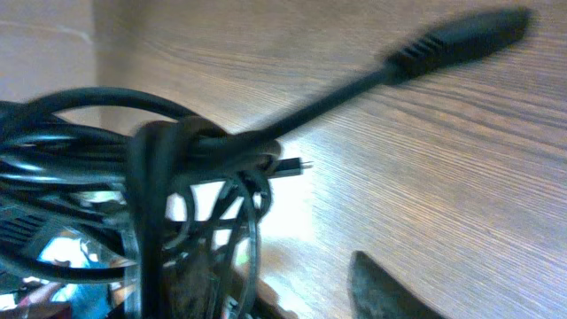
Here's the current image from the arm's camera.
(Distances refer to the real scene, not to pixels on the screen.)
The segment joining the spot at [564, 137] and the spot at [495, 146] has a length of 4 centimetres.
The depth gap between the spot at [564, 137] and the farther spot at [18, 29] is 42 centimetres.
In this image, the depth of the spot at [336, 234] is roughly 32 centimetres.
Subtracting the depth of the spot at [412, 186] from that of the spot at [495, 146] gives -5 centimetres.
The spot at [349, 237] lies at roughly 31 centimetres from the camera.
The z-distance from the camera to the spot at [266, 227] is 40 centimetres.
